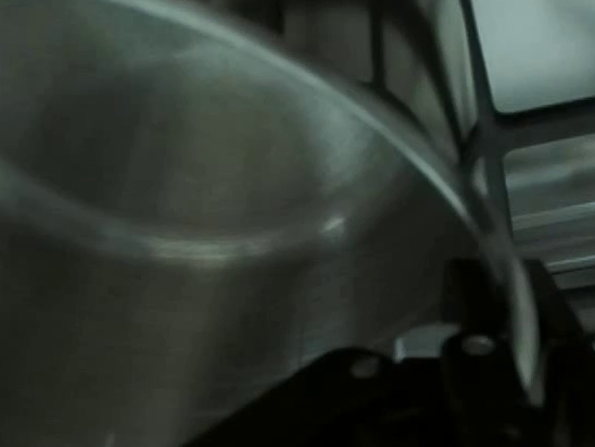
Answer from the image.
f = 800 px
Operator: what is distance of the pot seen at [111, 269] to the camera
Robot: Maybe 9.3 in.
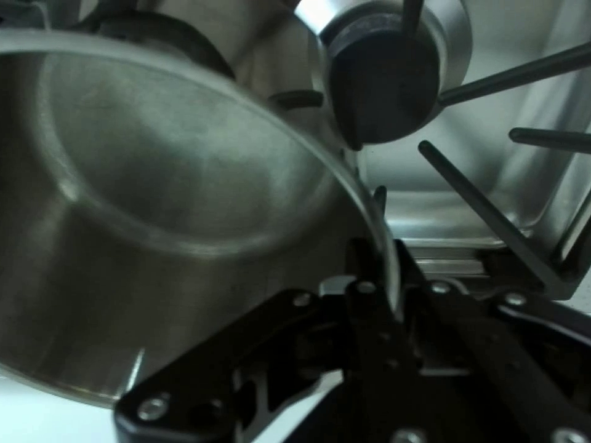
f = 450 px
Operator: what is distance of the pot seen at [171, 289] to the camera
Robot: Maybe 9.1 in.
